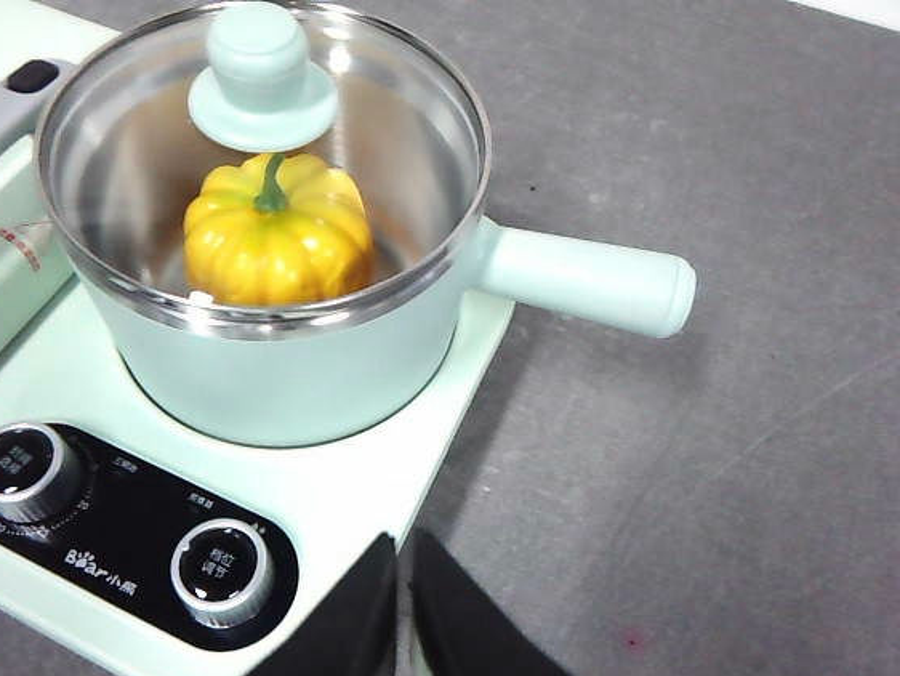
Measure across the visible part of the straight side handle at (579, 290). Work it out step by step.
Real size ≈ 2.8 cm
Endpoints: (573, 316), (592, 243)
Size in the image = √((592 - 573)² + (316 - 243)²) = 75 px
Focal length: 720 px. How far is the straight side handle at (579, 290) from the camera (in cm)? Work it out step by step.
Distance = focal length × real size / size in the image = 720 × 2.8 / 75 = 26.9 cm
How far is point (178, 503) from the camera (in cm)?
28.0
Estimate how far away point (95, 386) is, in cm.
30.4
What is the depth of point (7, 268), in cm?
29.6
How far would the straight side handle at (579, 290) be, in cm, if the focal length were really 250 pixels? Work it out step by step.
Distance = focal length × real size / size in the image = 250 × 2.8 / 75 = 9.3 cm
